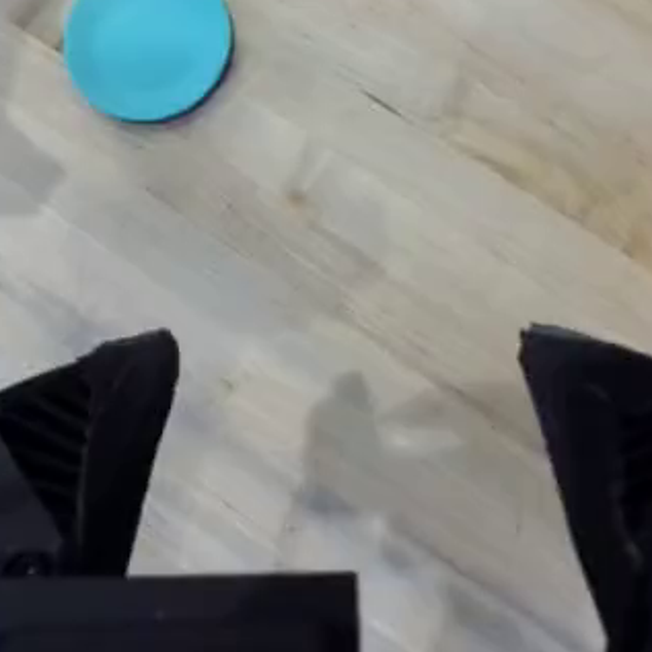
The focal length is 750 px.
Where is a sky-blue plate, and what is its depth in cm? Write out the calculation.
Pixel: (151, 35)
Edge pixels: (64, 40), (231, 40)
Apparent size = 231 − 64 = 167 px
Actual size ≈ 11.5 cm
Distance from the camera = focal length × actual size ÷ apparent size = 750 × 11.5 ÷ 167 = 51.6 cm
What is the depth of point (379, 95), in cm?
50.1
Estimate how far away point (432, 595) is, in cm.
46.7
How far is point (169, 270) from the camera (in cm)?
49.9
